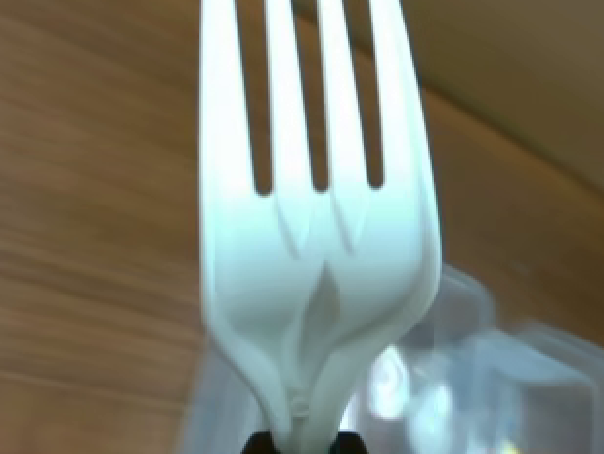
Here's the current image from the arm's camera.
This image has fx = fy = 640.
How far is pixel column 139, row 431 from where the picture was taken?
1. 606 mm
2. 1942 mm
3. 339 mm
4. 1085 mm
3
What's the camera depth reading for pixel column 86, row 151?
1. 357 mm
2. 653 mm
1
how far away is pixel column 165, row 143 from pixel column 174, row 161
12 mm
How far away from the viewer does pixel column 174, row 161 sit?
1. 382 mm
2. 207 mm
1
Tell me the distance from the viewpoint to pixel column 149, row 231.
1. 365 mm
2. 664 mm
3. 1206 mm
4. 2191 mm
1
